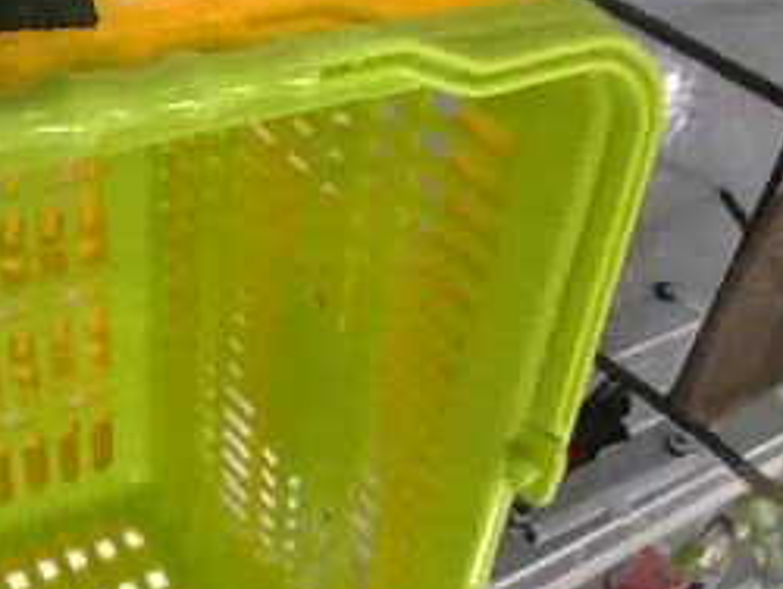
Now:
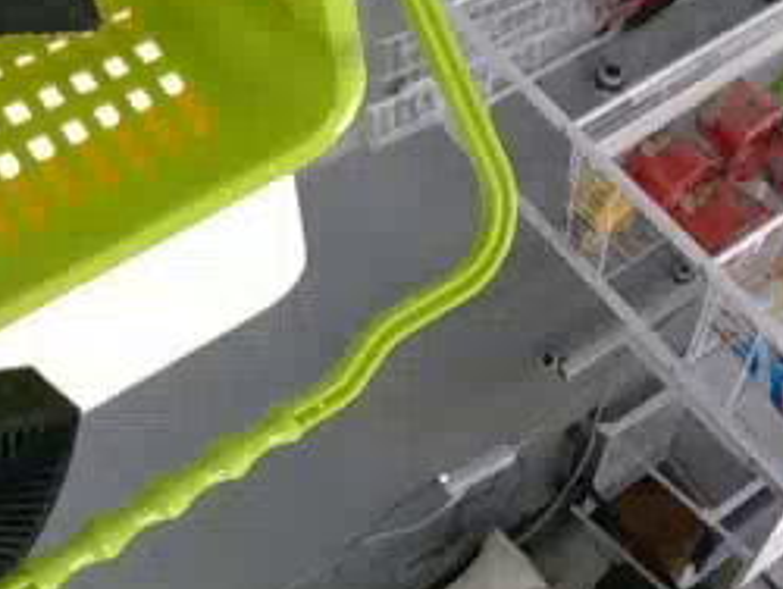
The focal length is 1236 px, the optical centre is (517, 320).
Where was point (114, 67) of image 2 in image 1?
out of view
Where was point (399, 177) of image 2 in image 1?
out of view
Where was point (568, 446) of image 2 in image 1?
out of view
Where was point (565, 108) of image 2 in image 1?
hidden
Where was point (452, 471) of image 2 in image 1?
out of view
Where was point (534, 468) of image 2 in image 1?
out of view
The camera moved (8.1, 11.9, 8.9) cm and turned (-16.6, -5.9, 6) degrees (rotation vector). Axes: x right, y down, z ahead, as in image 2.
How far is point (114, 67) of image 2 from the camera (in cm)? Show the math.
Same point in image 1: out of view, so can't triangulate
Depth ≈ 42.5 cm
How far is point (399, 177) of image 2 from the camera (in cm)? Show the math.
Same point in image 1: out of view, so can't triangulate
Depth ≈ 224.4 cm
